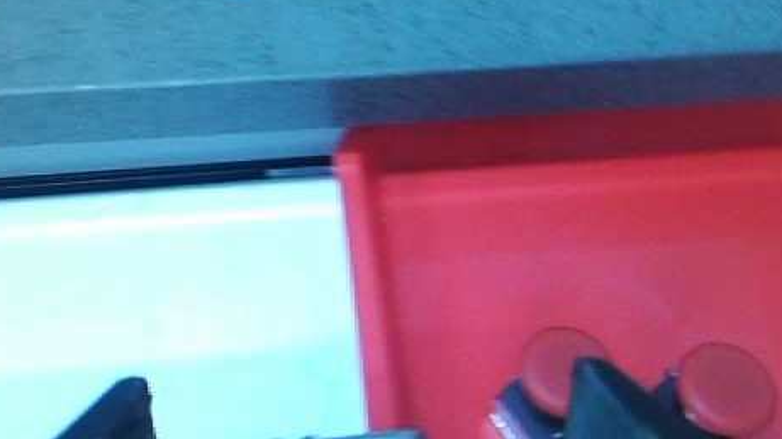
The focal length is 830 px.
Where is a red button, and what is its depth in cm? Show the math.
Pixel: (726, 388)
Endpoints: (679, 389), (776, 389)
Size in the image = 776 - 679 = 97 px
Physical size ≈ 3.6 cm
Distance = focal length × physical size / size in the image = 830 × 3.6 / 97 = 30.8 cm
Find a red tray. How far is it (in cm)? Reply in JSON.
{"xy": [659, 231], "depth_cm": 45.5}
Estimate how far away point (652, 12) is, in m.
0.42
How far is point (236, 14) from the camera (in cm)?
41.3
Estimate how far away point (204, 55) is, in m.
0.40
